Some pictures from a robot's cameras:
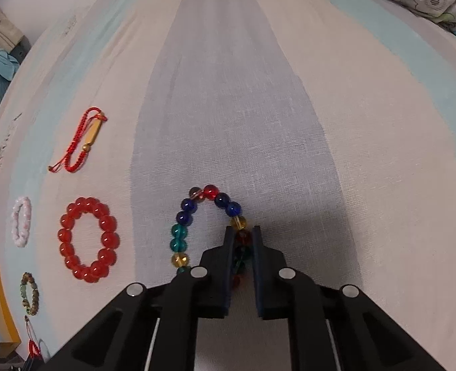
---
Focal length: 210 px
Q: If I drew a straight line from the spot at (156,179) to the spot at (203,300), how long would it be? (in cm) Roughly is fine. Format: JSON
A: {"result_cm": 10}
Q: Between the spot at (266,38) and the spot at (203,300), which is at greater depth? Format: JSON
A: {"result": "spot at (266,38)"}
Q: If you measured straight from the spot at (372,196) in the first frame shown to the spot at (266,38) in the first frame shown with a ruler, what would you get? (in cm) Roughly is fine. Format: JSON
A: {"result_cm": 20}
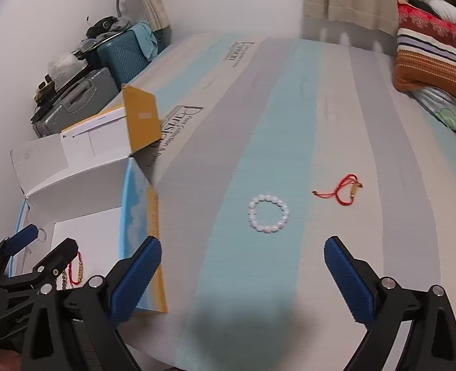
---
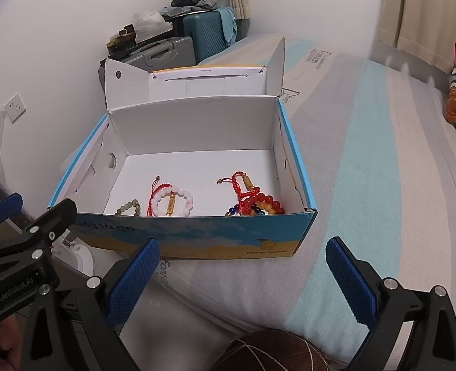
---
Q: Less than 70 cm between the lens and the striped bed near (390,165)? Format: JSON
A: {"result": true}
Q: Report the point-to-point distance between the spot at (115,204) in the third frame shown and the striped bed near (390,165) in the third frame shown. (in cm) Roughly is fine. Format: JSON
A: {"result_cm": 57}
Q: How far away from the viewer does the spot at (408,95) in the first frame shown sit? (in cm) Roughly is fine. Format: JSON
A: {"result_cm": 13}
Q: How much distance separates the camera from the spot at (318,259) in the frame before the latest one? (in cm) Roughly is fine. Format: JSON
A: {"result_cm": 28}
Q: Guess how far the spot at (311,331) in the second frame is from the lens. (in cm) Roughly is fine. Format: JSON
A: {"result_cm": 22}
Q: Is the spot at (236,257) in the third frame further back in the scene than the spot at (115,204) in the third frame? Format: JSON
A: {"result": false}
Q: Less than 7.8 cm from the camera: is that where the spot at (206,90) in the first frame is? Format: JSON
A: {"result": false}
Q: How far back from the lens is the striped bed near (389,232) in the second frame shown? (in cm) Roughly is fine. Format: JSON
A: {"result_cm": 28}
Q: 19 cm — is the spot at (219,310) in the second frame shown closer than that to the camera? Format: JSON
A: {"result": false}
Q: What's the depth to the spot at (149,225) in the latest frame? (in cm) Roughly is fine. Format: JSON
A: {"result_cm": 20}
